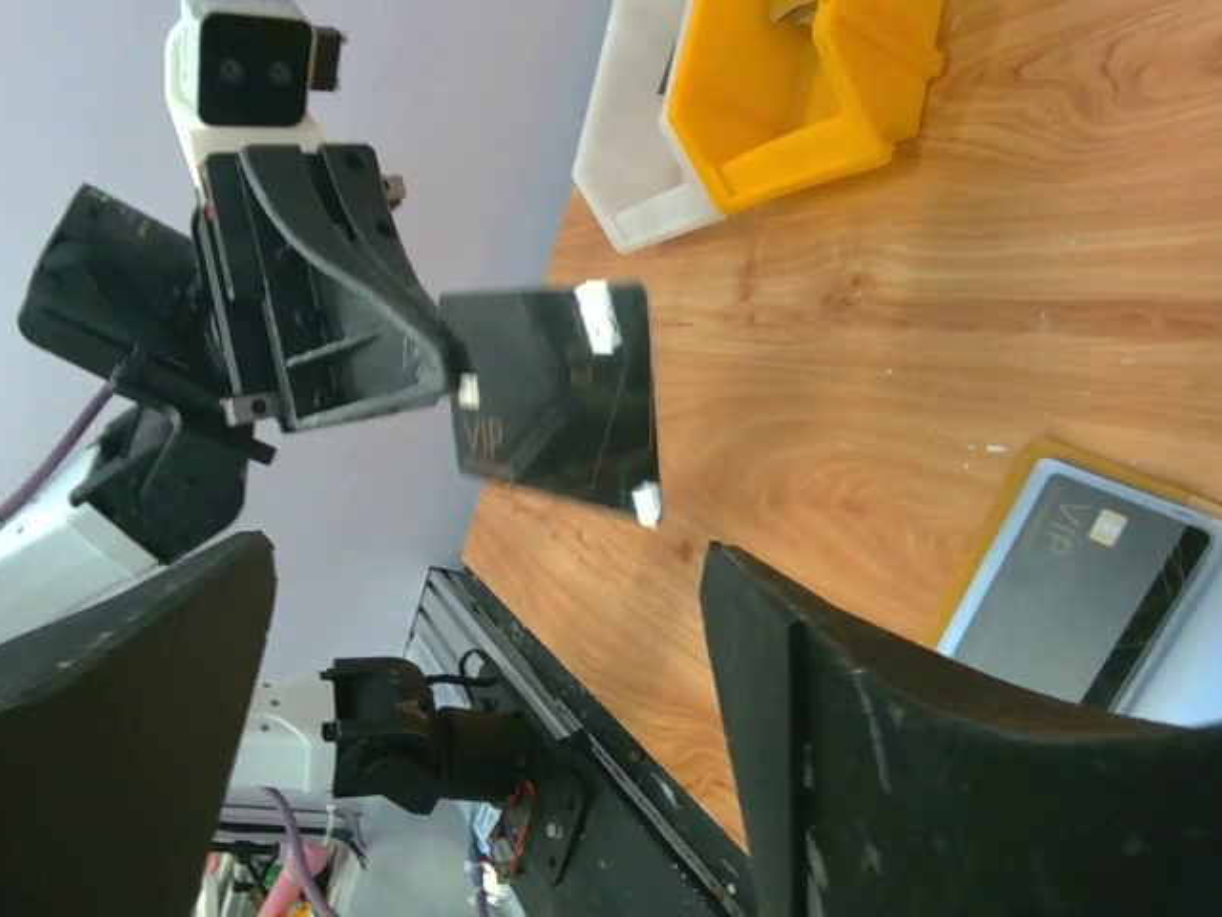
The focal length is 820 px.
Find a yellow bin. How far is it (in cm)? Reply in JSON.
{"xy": [797, 96], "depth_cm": 48.3}
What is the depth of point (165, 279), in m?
0.339
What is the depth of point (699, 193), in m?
0.488
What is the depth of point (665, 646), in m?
0.483
